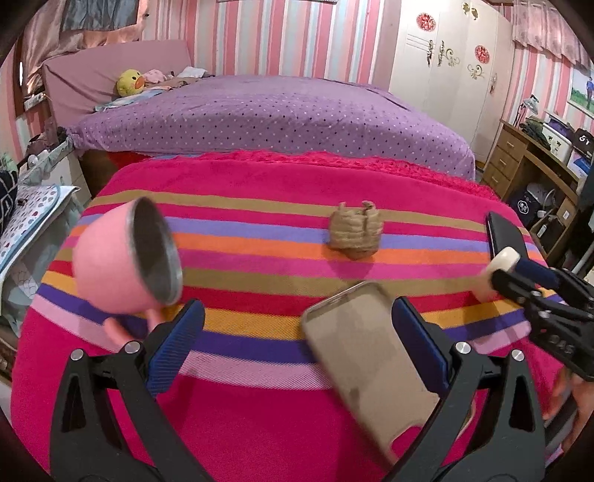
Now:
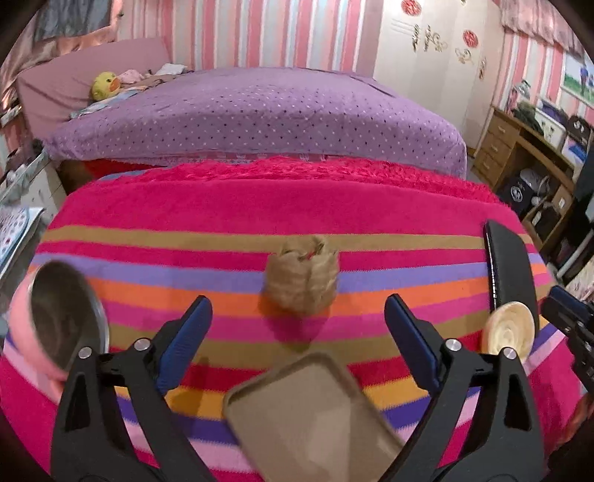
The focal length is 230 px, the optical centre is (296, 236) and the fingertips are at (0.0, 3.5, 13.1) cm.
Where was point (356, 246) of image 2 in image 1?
[390, 218]
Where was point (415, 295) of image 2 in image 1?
[434, 256]
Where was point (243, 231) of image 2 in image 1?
[303, 201]
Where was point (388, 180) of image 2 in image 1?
[409, 176]
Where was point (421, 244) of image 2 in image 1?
[437, 222]
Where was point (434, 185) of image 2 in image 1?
[445, 183]
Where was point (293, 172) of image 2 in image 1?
[335, 163]
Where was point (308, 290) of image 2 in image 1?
[365, 232]
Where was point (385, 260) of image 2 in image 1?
[412, 229]
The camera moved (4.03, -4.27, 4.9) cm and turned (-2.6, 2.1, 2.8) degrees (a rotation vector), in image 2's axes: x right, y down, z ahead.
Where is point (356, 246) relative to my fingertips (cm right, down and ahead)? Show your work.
Same point in image 1: (390, 218)
Lens distortion: small
Corrected for the turn = (390, 218) rotated by (2.6, -2.1, -2.8) degrees = (380, 203)
Shift in y = 203 - 246 = -43 px
Pixels from centre = 203 - 236 = -33 px
Depth = (focal length * move down - pixels from centre * move ahead) / shift = (230 * (-4.27) - (-33) * 4.9) / (-43) = (-982.1 - (-161.7)) / (-43) = -820.4 / (-43) = 19.1 cm
Right of the camera = (x - centre x) * depth / focal length = (356 - 296) * 19.1 / 230 = 5.0 cm
Down from the camera = (y - centre y) * depth / focal length = (246 - 236) * 19.1 / 230 = 0.8 cm
From the fingertips = (right, down, depth) - fingertips = (5.0, 0.8, 19.1) - (0.0, 3.5, 13.1) = (5.0, -2.7, 6.0) cm
Would the fingertips close on that exact spot? no
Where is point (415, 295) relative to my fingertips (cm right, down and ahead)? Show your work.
Same point in image 1: (434, 256)
Lens distortion: too large to triangulate
Depth ~ 15.9 cm
Right of the camera ~ 9.3 cm
Down from the camera ~ 4.7 cm
From the fingertips = (right, down, depth) - fingertips = (9.3, 4.7, 15.9) - (0.0, 3.5, 13.1) = (9.3, 1.2, 2.8) cm
Would the fingertips close on that exact spot? no
